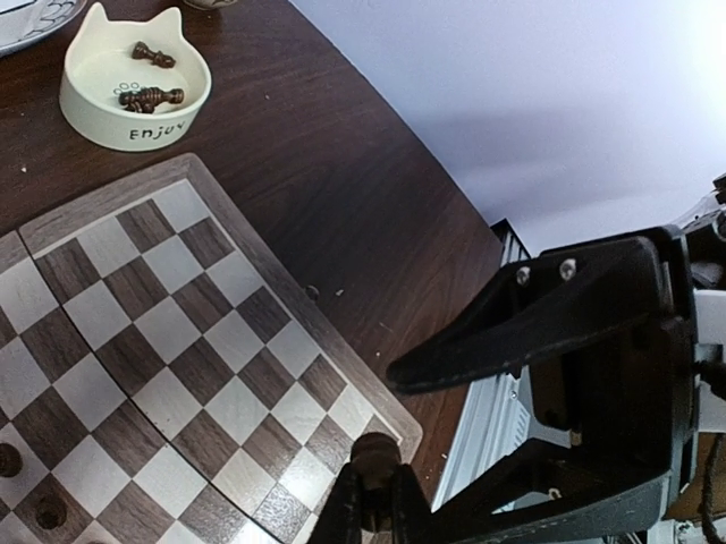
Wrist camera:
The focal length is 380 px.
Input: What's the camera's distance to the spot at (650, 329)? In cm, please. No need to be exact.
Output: Around 9 centimetres.
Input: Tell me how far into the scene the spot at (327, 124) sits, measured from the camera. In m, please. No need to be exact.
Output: Around 0.43 metres.
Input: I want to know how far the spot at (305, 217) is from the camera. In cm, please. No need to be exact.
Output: 34 centimetres.
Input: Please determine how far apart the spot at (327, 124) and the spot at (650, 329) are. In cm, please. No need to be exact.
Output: My estimate is 42 centimetres.
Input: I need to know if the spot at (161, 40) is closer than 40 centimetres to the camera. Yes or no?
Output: Yes
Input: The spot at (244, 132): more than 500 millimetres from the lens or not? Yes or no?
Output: No
